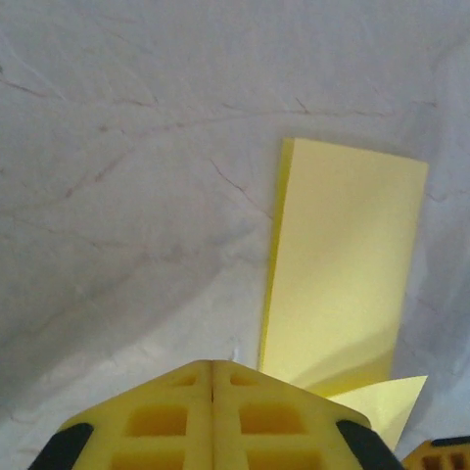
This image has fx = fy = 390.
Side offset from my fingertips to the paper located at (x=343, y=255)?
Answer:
0.058m to the right.
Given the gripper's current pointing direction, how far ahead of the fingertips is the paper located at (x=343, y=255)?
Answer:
0.078m.
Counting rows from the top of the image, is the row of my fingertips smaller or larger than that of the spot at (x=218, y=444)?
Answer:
Smaller.
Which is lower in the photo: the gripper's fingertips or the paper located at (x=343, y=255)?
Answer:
The gripper's fingertips.
